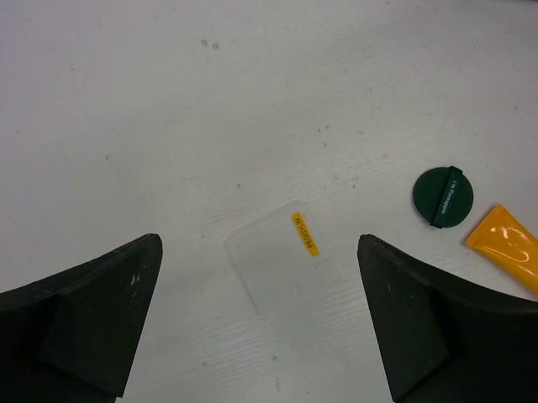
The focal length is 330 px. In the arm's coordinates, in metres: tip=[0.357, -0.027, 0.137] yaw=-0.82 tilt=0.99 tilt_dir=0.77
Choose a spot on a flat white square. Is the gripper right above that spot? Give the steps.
Flat white square: pixel (277, 264)
Spot straight below the gripper: (269, 241)
Gap right in the picture ≈ 0.006 m
Gap up in the picture ≈ -0.020 m
Picture right, in the arm's axes = (cos(yaw), sin(yaw)) = (cos(-0.82), sin(-0.82)) = (0.682, -0.731)
Picture up, in the arm's axes = (-sin(yaw), cos(yaw)) = (0.731, 0.682)
Move = gap right × picture right + gap up × picture up = 0.006 × (0.682, -0.731) + (-0.020) × (0.731, 0.682) = (-0.011, -0.018) m
New position = tip + move = (0.357, -0.027) + (-0.011, -0.018) = (0.346, -0.045) m
Length of the move = √((-0.011)² + (-0.018)²) = 0.021 m
Lined up (within 0.02 m)? 0.021 ≥ 0.02, so no
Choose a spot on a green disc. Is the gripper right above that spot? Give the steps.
Green disc: pixel (443, 196)
Spot straight below the gripper: (269, 241)
Gap right in the picture ≈ 0.147 m
Gap up in the picture ≈ 0.037 m
Picture right, in the arm's axes = (cos(yaw), sin(yaw)) = (cos(-0.82), sin(-0.82)) = (0.682, -0.731)
Picture up, in the arm's axes = (-sin(yaw), cos(yaw)) = (0.731, 0.682)
Move = gap right × picture right + gap up × picture up = 0.147 × (0.682, -0.731) + 0.037 × (0.731, 0.682) = (0.127, -0.082) m
New position = tip + move = (0.357, -0.027) + (0.127, -0.082) = (0.484, -0.109) m
Length of the move = √(0.127² + (-0.082)²) = 0.151 m
Lined up (within 0.02 m)? 0.151 ≥ 0.02, so no
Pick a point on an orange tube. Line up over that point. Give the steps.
Orange tube: pixel (508, 248)
Spot straight below the gripper: (269, 241)
Gap right in the picture ≈ 0.199 m
Gap up in the picture ≈ -0.007 m
Picture right, in the arm's axes = (cos(yaw), sin(yaw)) = (cos(-0.82), sin(-0.82)) = (0.682, -0.731)
Picture up, in the arm's axes = (-sin(yaw), cos(yaw)) = (0.731, 0.682)
Move = gap right × picture right + gap up × picture up = 0.199 × (0.682, -0.731) + (-0.007) × (0.731, 0.682) = (0.131, -0.150) m
New position = tip + move = (0.357, -0.027) + (0.131, -0.150) = (0.488, -0.177) m
Length of the move = √(0.131² + (-0.150)²) = 0.199 m
Lined up to begin with (within 0.02 m)? 0.199 ≥ 0.02, so no
